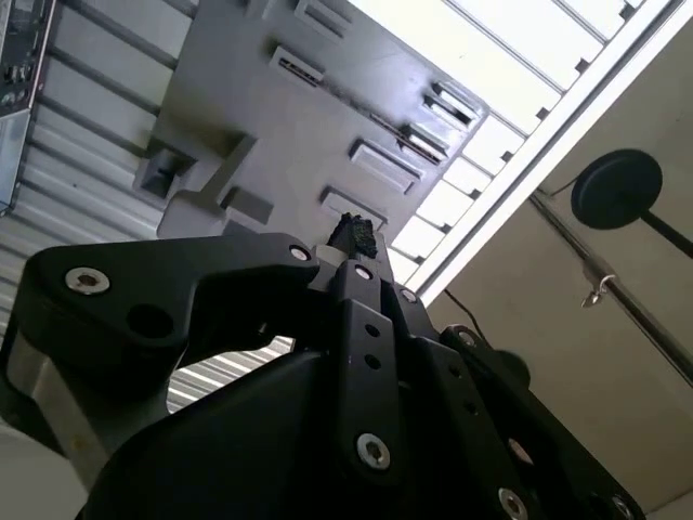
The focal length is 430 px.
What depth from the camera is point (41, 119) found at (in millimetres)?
336

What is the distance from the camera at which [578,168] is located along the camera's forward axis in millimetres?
1141

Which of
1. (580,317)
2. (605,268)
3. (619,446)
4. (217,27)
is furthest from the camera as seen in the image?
(619,446)

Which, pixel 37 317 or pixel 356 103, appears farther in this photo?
pixel 356 103

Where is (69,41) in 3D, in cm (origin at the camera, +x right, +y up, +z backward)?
(-20.0, 15.8, -30.7)

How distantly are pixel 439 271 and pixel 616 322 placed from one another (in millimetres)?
1365

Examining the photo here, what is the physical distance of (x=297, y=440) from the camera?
0.221 feet

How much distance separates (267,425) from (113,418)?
23mm

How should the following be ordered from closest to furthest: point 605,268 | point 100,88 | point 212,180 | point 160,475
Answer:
point 160,475, point 212,180, point 100,88, point 605,268

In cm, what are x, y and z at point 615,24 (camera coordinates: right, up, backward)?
(19.0, 16.5, -29.8)

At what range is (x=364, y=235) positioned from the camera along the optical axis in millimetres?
151

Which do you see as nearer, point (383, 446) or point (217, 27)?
point (383, 446)

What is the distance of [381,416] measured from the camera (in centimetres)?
7.1

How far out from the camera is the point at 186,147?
34.2cm

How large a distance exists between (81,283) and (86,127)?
33.6 centimetres

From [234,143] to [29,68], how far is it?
146 millimetres

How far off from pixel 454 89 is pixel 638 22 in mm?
133

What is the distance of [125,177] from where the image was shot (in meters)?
0.362

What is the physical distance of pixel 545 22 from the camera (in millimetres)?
298

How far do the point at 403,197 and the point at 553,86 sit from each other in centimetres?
14.0

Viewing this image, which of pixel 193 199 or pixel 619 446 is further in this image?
pixel 619 446

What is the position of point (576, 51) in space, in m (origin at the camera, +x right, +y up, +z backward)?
(0.168, 0.151, -0.308)

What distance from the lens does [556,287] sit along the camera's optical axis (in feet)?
4.521
